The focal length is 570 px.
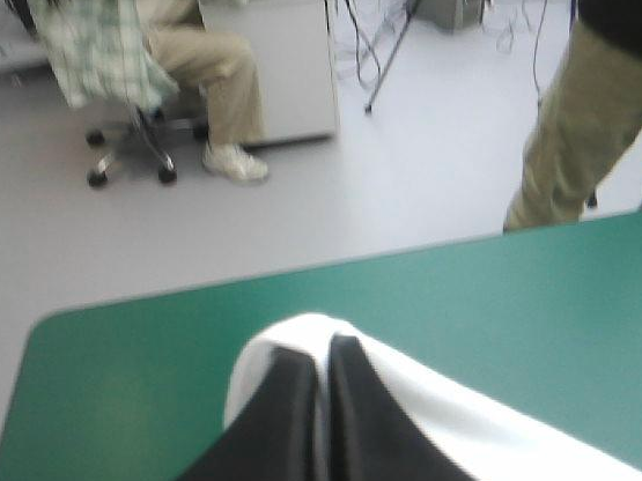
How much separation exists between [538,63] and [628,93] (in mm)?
1237

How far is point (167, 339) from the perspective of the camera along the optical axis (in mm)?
628

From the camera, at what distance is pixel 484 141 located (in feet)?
5.899

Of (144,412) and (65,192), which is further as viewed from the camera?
(65,192)

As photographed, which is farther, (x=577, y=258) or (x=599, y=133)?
(x=599, y=133)

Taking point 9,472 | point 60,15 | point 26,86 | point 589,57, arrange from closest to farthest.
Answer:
point 9,472 < point 589,57 < point 60,15 < point 26,86

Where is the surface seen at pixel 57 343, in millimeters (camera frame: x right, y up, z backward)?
(-292, -115, -641)

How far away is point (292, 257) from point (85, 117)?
1.130 m

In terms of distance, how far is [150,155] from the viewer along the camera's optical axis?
1956 mm

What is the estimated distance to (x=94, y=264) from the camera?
164.4 cm

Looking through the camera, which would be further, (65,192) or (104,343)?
(65,192)

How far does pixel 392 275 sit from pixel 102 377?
32.9 centimetres

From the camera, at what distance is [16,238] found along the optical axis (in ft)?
5.770

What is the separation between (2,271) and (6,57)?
1.152 m

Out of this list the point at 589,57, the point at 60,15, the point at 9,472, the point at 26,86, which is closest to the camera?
the point at 9,472

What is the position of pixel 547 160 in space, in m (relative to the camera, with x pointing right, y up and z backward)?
(0.437, 0.155, -1.105)

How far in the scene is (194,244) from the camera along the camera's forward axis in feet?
5.393

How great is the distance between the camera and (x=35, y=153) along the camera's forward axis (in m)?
2.047

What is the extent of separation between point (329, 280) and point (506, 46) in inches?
71.37

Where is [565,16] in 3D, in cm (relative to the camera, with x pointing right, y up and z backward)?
(95.2, 87.5, -223.2)

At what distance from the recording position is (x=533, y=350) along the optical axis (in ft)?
1.865

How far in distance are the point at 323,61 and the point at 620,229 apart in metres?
1.169

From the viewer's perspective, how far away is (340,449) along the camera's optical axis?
85mm
